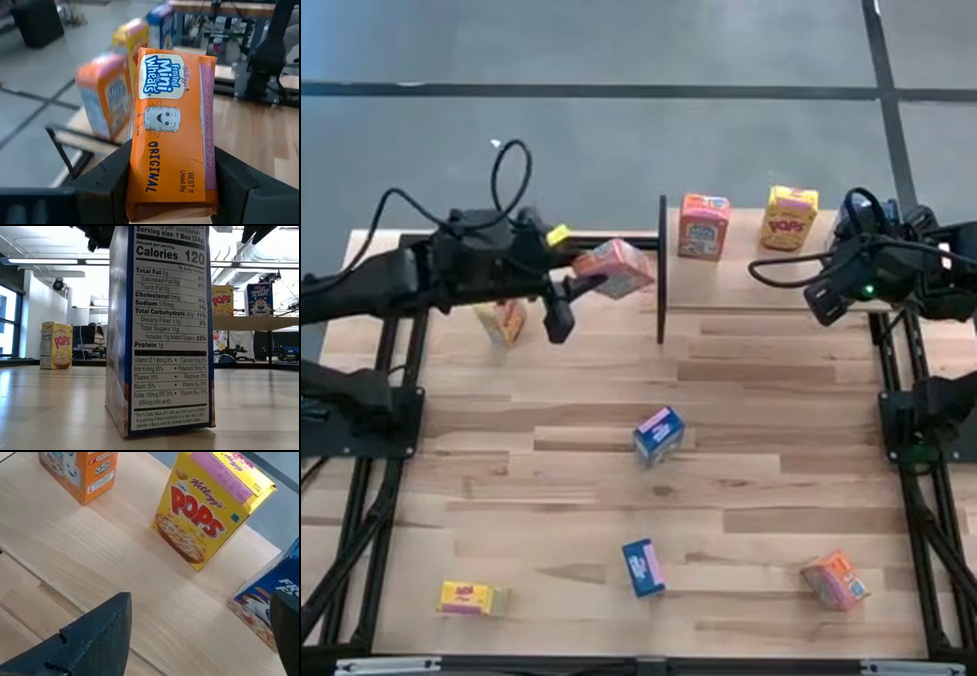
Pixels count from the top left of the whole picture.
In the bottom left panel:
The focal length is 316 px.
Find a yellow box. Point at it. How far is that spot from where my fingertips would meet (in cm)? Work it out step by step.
Where the fingertips would meet: at (205, 603), depth ≈ 10.9 cm
Yellow box: at (210, 497), depth ≈ 25.1 cm
Ahead = object depth − fingertip depth = 25.1 − 10.9 = 14.2 cm
Right of the fingertips ≈ 1.8 cm
Down from the fingertips ≈ -6.0 cm
Total distance = √(ahead² + right² + down²) = √(14.2² + 1.8² + (-6.0)²) = 15.5 cm
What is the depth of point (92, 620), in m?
0.082
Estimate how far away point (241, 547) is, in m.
0.363
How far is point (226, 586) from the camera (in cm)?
33.6
